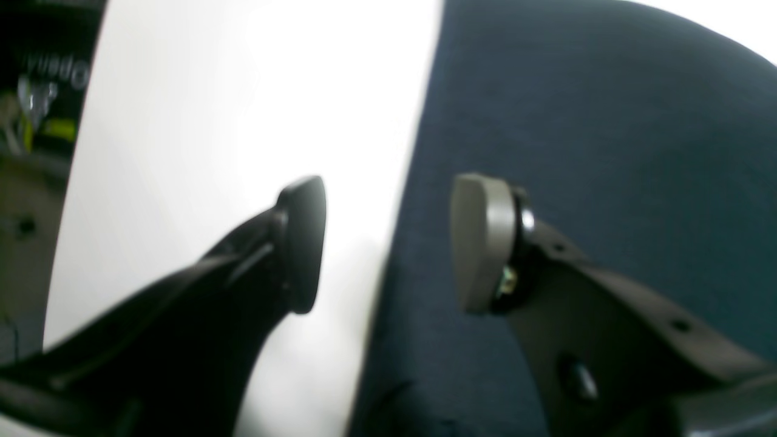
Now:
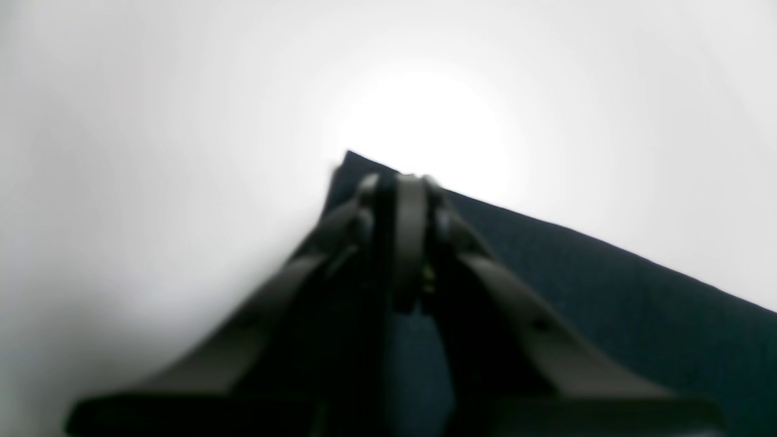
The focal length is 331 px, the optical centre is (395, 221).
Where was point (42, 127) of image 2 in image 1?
out of view
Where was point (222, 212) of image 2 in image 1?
[389, 29]
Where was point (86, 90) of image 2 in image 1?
out of view
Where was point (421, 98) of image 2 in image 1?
out of view
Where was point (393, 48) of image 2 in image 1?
out of view
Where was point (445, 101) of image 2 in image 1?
out of view
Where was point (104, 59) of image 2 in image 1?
out of view
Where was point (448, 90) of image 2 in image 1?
out of view
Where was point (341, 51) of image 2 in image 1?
out of view
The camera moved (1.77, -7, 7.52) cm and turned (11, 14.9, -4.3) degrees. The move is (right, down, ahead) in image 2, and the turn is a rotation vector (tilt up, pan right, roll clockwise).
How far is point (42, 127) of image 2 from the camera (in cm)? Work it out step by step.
Match in image 1: out of view, so can't triangulate
Depth by eye ≈ 11.5 cm
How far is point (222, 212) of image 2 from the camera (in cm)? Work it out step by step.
Match in image 1: (389, 29)
Lens distortion: small
With the camera's turn undone = (389, 29) rotated by (-11, -14.9, 4.3) degrees = (316, 99)
Disparity in y = 99 − 212 = -113 px
Pixels from centre = 99 − 221 = -122 px
Depth = (focal length × move down − pixels from centre × move ahead) ÷ disparity = (331 × (-7) − (-122) × 7.52) ÷ (-113) = (-2317 − (-917.44)) ÷ (-113) = -1399.56 ÷ (-113) = 12.4 cm
